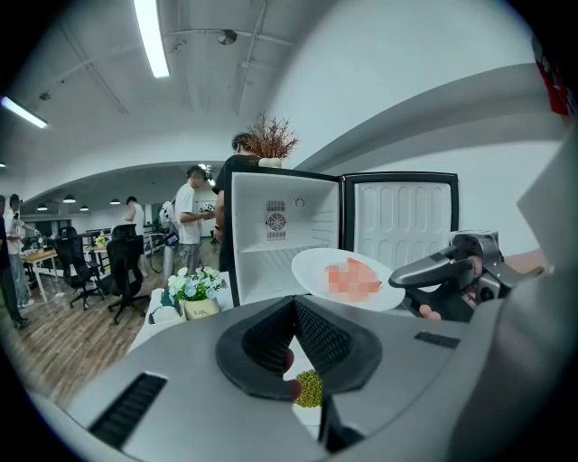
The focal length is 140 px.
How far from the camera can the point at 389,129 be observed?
1.469 ft

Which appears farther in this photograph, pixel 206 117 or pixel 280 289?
pixel 206 117

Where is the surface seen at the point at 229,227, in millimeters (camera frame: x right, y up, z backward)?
(-174, 6, -371)

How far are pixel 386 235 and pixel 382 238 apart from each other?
0.059 feet

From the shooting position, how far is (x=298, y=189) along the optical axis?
60.7cm

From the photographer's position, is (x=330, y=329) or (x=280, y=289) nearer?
(x=330, y=329)

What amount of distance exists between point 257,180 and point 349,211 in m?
0.338

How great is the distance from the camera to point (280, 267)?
659 millimetres

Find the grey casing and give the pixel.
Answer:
(452, 379)

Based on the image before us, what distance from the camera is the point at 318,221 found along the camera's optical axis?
24.65 inches

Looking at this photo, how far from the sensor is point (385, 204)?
406 mm

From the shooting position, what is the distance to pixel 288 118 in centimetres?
108.1

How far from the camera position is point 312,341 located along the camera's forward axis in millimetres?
79

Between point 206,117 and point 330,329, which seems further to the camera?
point 206,117

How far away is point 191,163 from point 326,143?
8.448 ft

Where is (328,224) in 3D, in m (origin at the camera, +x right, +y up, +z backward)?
(0.156, 0.024, -0.558)

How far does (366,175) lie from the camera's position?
16.44 inches

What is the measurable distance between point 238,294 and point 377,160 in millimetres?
823
